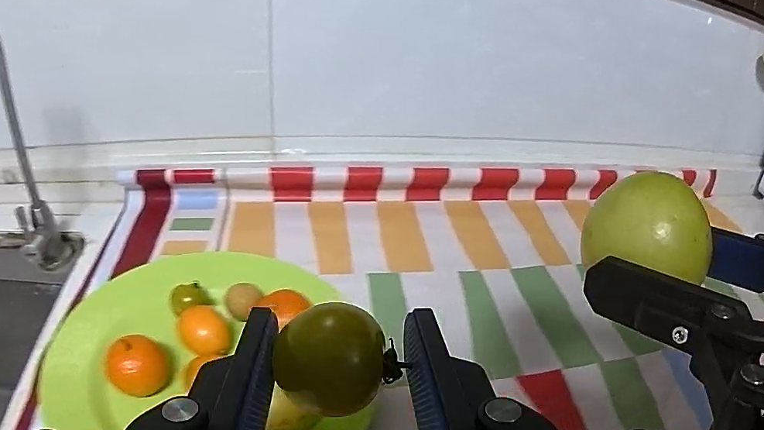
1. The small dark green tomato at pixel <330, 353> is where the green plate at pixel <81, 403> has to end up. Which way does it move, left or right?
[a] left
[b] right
b
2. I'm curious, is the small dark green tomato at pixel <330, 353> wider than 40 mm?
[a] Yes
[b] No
b
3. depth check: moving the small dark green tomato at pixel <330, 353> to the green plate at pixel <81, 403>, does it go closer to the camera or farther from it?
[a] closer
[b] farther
b
